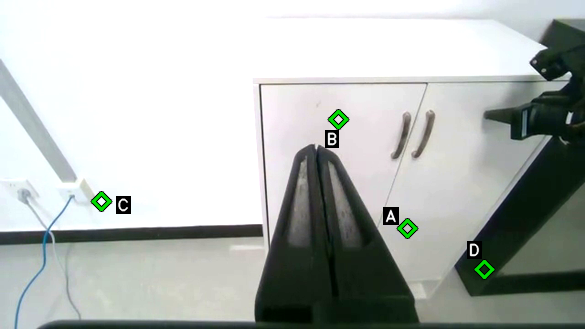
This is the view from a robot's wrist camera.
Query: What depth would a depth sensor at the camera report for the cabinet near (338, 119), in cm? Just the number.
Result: 40.6
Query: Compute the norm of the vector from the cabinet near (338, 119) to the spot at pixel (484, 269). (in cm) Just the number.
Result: 66.7
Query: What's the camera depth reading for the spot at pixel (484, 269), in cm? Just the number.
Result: 78.3
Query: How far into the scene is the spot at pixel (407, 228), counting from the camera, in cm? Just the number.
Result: 60.2
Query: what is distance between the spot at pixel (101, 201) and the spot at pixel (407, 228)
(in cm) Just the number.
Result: 79.9
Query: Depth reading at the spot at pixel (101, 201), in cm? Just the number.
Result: 84.0
